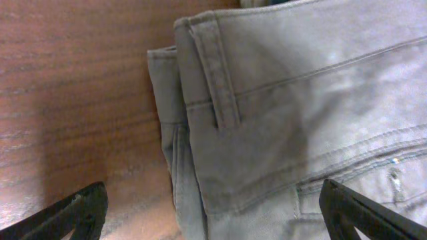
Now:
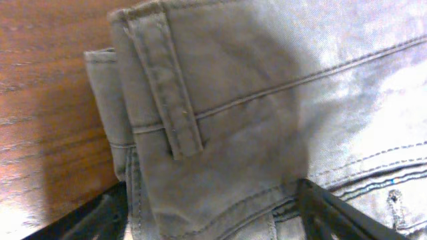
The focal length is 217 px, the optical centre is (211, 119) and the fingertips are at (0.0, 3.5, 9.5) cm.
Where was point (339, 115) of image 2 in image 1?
[346, 100]
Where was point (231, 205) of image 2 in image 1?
[262, 175]
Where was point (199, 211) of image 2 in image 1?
[235, 176]
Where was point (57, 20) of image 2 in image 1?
[124, 28]
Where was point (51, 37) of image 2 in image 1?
[119, 40]
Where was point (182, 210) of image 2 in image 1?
[221, 175]
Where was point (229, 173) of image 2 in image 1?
[260, 145]
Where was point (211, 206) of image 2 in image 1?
[245, 173]
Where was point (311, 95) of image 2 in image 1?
[323, 84]
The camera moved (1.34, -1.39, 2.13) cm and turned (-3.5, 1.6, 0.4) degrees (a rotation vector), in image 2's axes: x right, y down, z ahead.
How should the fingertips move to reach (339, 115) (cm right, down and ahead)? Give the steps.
Same point in image 1: (346, 100)
Lens distortion: small
Without the rotation = (346, 100) rotated by (3.5, -1.6, -0.4) degrees = (338, 86)
Disparity in y = 86 - 115 = -29 px
Pixels from centre = 86 - 119 = -33 px
Depth = (focal length * move down - pixels from centre * move ahead) / disparity = (217 * (-1.39) - (-33) * 2.13) / (-29) = (-301.63 - (-70.29)) / (-29) = -231.34 / (-29) = 8.0 cm
Right of the camera = (x - centre x) * depth / focal length = (339 - 211) * 8.0 / 217 = 4.7 cm
Down from the camera = (y - centre y) * depth / focal length = (115 - 119) * 8.0 / 217 = -0.1 cm
From the fingertips = (right, down, depth) - fingertips = (4.7, -0.1, 8.0) - (0.0, 3.5, 9.5) = (4.7, -3.6, -1.5) cm
If I closed now, would that point be between the fingertips? no
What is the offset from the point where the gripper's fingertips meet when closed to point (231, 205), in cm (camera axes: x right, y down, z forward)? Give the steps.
Same point in image 1: (262, 175)
Lens distortion: small
Without the rotation = (262, 175) rotated by (3.5, -1.6, -0.4) degrees = (255, 160)
Disparity in y = 160 - 205 = -45 px
Pixels from centre = 160 - 119 = 41 px
Depth = (focal length * move down - pixels from centre * move ahead) / disparity = (217 * (-1.39) - 41 * 2.13) / (-45) = (-301.63 - 87.33) / (-45) = -388.96 / (-45) = 8.6 cm
Right of the camera = (x - centre x) * depth / focal length = (231 - 211) * 8.6 / 217 = 0.8 cm
Down from the camera = (y - centre y) * depth / focal length = (205 - 119) * 8.6 / 217 = 3.4 cm
From the fingertips = (right, down, depth) - fingertips = (0.8, 3.4, 8.6) - (0.0, 3.5, 9.5) = (0.8, -0.1, -0.9) cm
If I closed now, would that point be between the fingertips? yes
